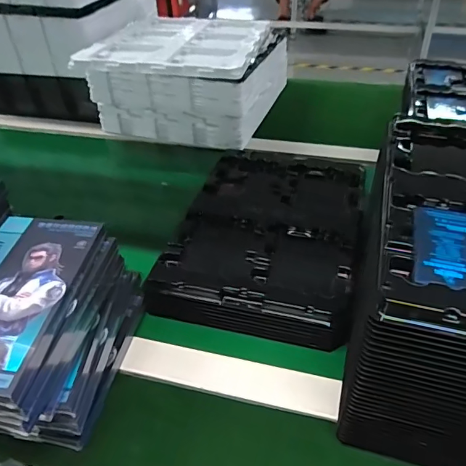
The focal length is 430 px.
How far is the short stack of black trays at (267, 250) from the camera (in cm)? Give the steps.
Edges: (146, 278), (350, 319)
Actual span ~ 26.3 cm
Span in the image = sqrt((350 - 146)**2 + (319 - 278)**2) = 208 px
Depth = focal length * actual span / span in the image = 430 * 26.3 / 208 = 54.4 cm
